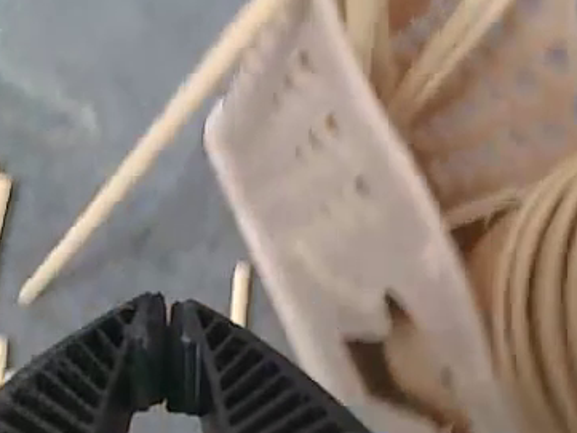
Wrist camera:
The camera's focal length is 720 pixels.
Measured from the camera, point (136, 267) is 28 cm away.
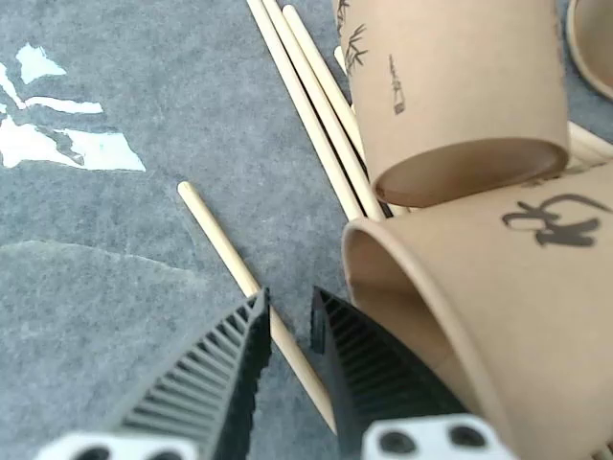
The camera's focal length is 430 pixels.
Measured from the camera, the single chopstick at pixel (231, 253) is 15 cm away.
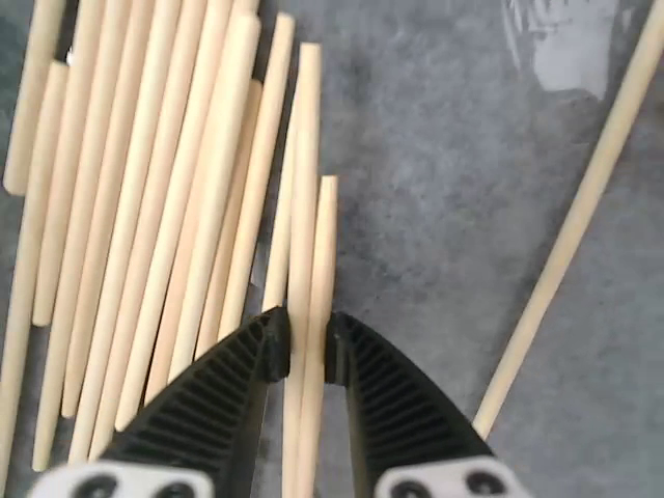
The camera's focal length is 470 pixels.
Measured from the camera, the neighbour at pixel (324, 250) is 12 cm away.
